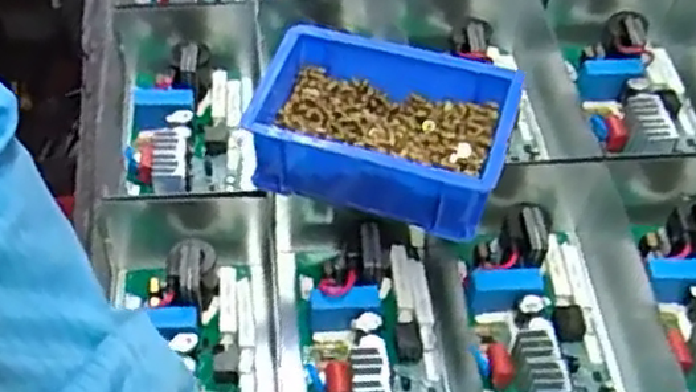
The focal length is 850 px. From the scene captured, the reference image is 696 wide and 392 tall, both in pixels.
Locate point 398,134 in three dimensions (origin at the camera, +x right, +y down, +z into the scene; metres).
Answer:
(0.029, -0.036, 0.532)

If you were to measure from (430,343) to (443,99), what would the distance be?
0.15 m

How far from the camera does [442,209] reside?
503 mm

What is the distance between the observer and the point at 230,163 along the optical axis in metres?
0.61

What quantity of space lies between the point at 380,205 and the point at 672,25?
0.37 meters

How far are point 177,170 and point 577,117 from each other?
29.7cm

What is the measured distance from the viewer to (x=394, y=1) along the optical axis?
2.270ft

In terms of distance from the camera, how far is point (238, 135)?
61.4 centimetres

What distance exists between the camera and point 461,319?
533 mm

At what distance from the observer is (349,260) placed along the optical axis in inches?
20.78

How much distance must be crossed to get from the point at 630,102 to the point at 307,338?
288 millimetres

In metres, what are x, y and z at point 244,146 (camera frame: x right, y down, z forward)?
(-0.077, -0.035, 0.621)

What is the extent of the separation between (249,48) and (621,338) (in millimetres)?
353

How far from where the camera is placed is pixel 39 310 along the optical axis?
0.31 m

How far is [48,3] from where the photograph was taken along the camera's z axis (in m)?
1.00

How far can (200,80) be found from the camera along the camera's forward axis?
64.9cm

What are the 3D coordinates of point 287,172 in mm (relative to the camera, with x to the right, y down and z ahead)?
(-37, -13, 513)
